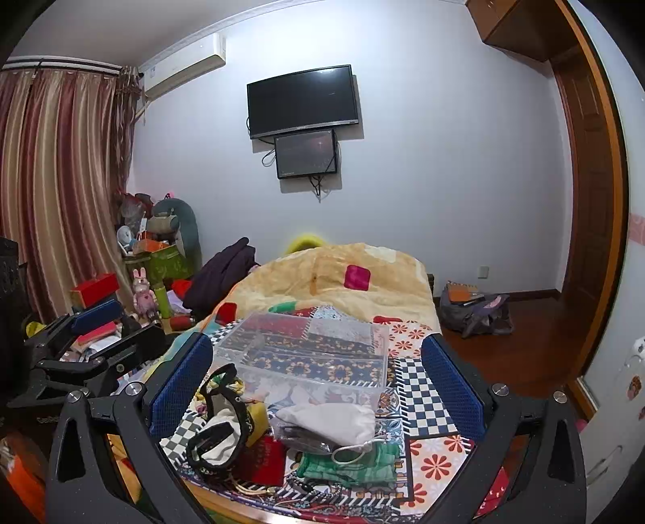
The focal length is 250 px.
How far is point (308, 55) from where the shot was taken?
4.179 feet

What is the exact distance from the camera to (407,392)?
0.34 m

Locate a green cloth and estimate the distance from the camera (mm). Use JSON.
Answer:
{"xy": [356, 466], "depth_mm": 197}

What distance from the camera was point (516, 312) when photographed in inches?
54.50

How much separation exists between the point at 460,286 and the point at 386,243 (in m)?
0.58

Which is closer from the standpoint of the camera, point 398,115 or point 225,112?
point 398,115

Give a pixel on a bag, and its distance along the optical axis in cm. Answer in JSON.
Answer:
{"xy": [476, 310], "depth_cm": 120.7}

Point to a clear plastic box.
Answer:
(306, 355)

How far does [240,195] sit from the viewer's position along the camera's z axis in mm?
1708

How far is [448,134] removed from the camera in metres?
1.29

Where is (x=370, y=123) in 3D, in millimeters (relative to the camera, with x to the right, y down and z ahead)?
(353, -917, 1379)

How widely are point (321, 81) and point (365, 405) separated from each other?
1.68 meters

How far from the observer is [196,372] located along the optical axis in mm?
88

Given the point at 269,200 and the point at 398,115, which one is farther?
the point at 269,200

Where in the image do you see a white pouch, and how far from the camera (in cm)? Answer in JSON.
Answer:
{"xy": [334, 419], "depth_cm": 22.2}

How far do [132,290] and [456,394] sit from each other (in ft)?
6.94

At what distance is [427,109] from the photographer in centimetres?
126.4

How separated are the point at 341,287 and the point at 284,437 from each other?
24.32 inches

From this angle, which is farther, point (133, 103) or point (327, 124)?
point (133, 103)

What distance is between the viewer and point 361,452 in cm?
19.6

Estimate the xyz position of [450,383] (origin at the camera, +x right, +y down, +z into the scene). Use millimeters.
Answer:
(52, 45, 79)
